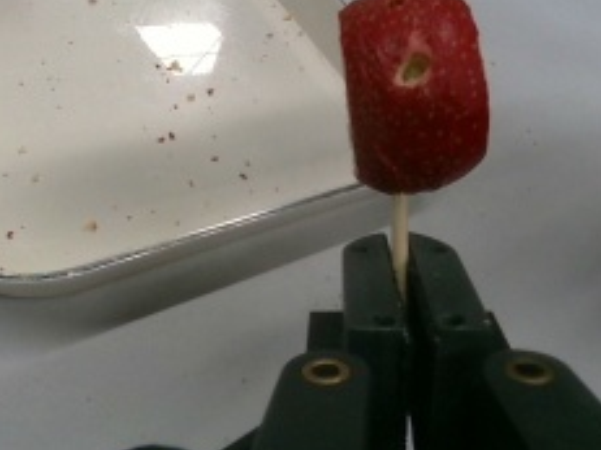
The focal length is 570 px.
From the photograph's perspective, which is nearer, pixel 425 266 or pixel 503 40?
pixel 425 266

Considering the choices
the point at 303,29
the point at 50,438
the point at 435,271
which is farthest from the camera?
the point at 303,29

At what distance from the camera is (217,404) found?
124mm

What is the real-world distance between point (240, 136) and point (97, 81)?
1.73 inches

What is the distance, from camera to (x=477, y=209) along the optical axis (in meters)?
0.190

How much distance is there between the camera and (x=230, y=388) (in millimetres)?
127

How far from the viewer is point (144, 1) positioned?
0.662 ft

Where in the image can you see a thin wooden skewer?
[399, 232]

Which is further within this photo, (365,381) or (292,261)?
(292,261)

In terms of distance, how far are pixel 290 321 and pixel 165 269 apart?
0.110 ft

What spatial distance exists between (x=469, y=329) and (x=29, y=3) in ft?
0.572

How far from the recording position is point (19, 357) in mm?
119

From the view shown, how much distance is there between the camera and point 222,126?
17.4 centimetres

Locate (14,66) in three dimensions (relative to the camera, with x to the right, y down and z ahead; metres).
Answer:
(-0.080, -0.044, 0.166)

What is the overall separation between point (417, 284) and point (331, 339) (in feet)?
0.052

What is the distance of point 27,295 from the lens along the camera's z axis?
0.122 meters

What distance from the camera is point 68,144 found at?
154mm

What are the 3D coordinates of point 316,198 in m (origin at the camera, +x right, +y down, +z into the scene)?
(0.004, -0.007, 0.146)
